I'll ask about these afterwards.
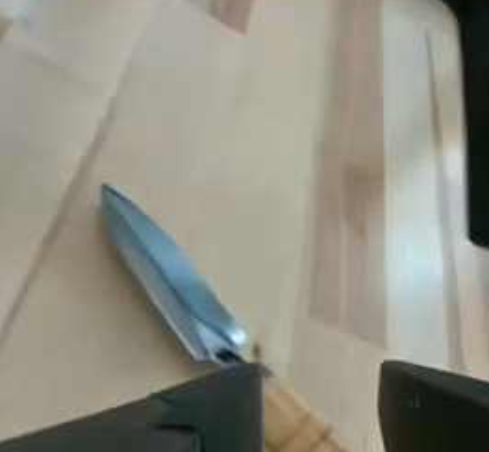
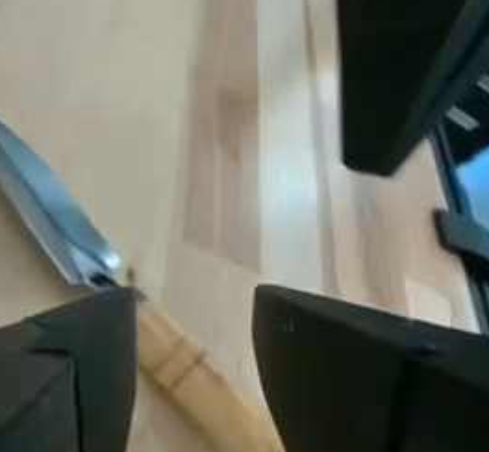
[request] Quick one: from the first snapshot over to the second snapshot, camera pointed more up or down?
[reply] down
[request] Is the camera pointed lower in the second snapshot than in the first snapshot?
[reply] yes
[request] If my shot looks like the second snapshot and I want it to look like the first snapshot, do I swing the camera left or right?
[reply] left
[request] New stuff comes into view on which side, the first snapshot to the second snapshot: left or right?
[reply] right
